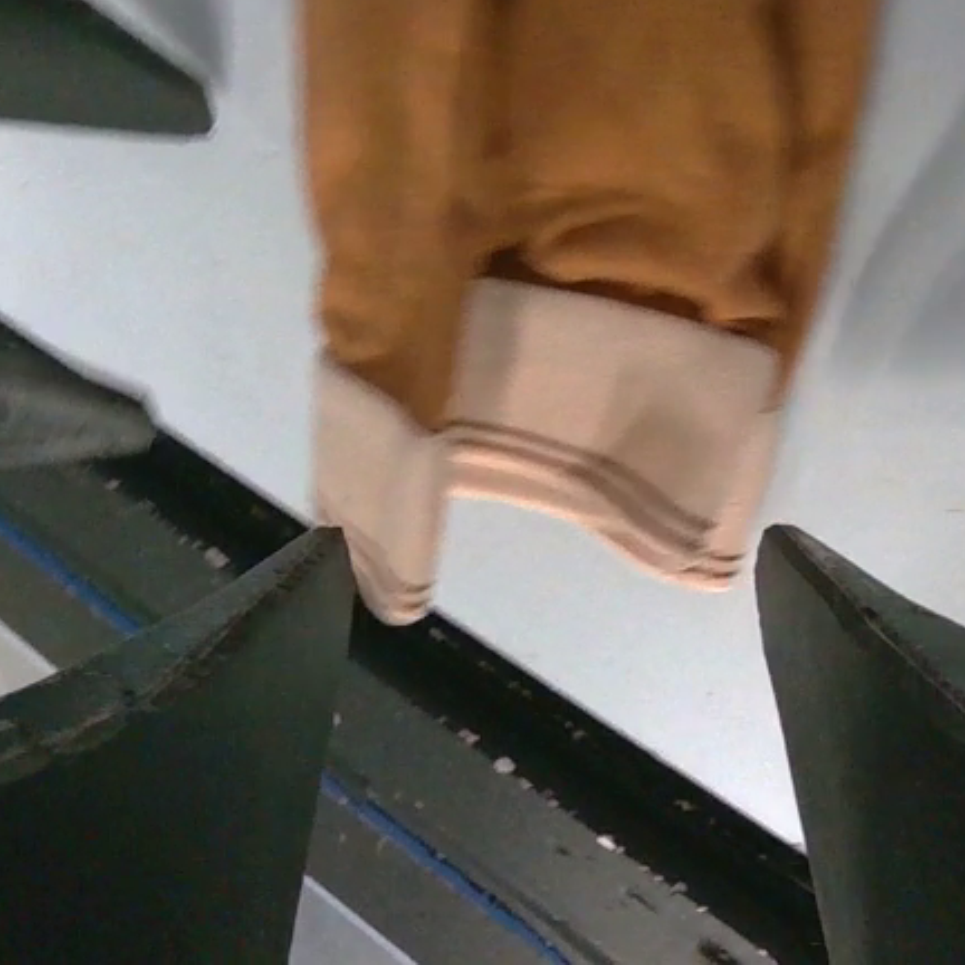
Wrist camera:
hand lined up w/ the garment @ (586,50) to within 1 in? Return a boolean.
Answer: False
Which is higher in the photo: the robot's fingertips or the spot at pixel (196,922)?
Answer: In the photo, the robot's fingertips appear higher than the spot at pixel (196,922).
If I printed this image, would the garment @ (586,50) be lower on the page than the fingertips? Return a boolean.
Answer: False.
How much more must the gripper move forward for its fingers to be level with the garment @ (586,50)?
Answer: It's 3.6 cm.
